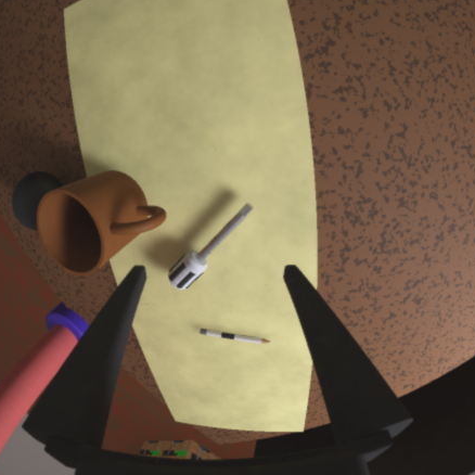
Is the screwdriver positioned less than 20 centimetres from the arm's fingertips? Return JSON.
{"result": true}
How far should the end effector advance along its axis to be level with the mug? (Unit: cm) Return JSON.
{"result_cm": 11.8}
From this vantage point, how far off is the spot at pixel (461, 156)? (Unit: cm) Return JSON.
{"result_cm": 18.2}
